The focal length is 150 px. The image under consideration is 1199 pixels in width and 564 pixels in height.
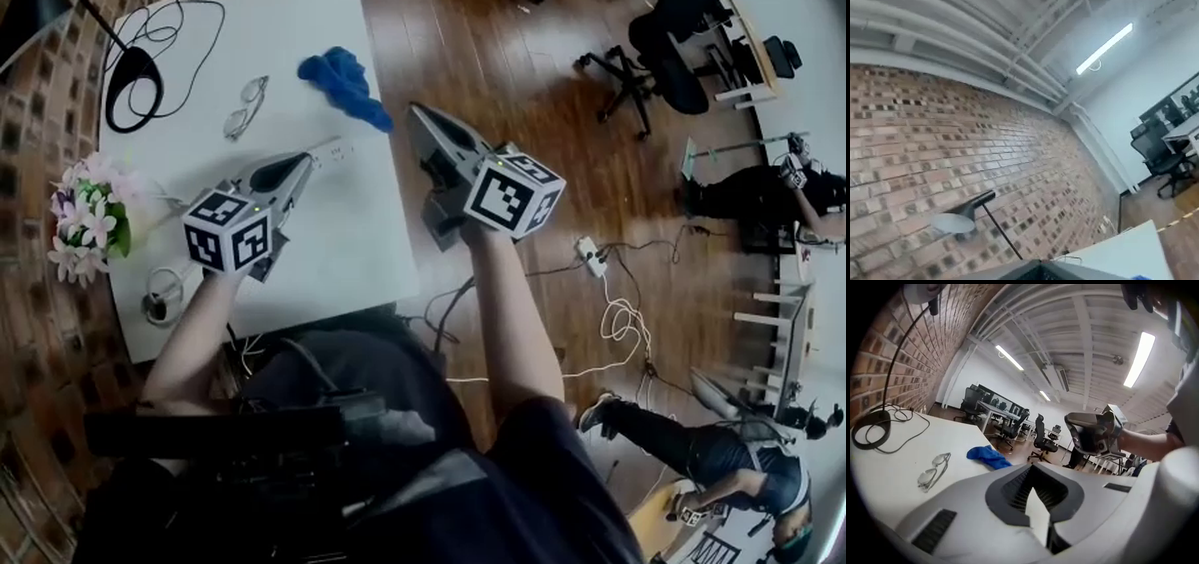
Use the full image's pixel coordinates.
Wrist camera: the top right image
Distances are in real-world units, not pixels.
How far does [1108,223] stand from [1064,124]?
7.406ft

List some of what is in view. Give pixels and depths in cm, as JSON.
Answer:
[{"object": "brick wall", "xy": [920, 156], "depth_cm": 68.6}]

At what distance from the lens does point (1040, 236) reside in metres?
0.802

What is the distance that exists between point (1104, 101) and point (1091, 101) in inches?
11.43

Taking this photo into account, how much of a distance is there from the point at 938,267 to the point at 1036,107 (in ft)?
8.302

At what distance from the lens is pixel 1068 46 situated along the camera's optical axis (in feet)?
8.111

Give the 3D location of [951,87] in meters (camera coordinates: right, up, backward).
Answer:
(-0.624, 0.468, -1.310)

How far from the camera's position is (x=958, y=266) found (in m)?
0.439

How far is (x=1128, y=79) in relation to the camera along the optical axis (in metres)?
3.076

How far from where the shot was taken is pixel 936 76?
4.178ft

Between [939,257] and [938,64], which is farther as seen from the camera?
[938,64]

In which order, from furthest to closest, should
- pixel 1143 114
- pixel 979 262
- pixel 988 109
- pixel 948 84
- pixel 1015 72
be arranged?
pixel 1143 114, pixel 1015 72, pixel 988 109, pixel 948 84, pixel 979 262

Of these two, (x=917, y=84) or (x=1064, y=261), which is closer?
(x=1064, y=261)

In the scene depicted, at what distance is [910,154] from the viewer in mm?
659

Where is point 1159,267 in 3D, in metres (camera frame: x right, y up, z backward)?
(0.319, -0.279, -0.197)

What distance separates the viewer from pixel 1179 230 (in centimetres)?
92.2

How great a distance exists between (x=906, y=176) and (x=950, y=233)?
307 mm

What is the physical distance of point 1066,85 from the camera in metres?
3.275
